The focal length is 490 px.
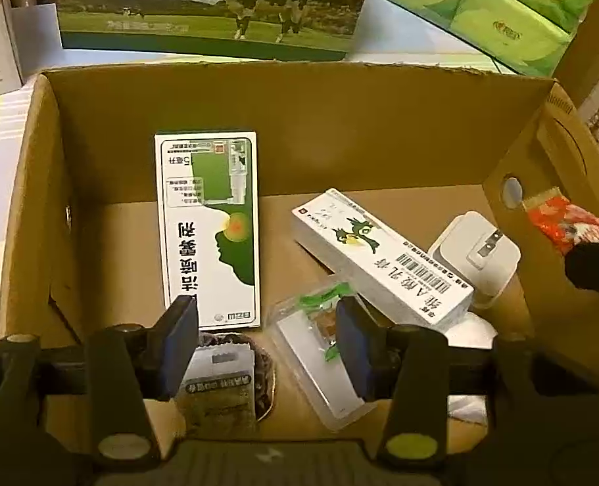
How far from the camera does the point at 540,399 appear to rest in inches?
2.79

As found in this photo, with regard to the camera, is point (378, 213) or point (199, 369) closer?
point (199, 369)

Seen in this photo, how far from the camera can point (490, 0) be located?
448 millimetres

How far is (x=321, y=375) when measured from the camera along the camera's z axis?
0.273 meters

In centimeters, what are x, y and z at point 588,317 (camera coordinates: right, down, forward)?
(19.5, 5.5, 28.8)

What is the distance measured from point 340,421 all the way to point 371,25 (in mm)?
402

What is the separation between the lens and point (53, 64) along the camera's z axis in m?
0.376

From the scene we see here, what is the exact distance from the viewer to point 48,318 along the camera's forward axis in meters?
0.201

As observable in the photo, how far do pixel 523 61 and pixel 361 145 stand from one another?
29.5 centimetres

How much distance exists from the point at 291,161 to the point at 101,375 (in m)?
0.253

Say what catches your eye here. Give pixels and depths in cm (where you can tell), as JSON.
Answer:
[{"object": "white tube box", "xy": [381, 260], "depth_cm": 28.9}, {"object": "green-and-white carton", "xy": [210, 230], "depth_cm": 26.3}, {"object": "open cardboard box", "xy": [39, 190], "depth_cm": 19.8}, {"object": "clear candy packet", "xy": [315, 349]}, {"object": "white plug adapter", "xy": [476, 249], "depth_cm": 33.0}]

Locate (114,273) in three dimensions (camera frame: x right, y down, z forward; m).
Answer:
(-0.120, 0.022, 0.302)

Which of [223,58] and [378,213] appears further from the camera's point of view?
[223,58]

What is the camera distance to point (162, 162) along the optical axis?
0.801 feet

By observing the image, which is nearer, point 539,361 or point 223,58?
point 539,361

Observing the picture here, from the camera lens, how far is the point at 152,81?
234 mm

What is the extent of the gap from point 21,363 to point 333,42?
1.315 feet

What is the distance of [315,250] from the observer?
1.055 ft
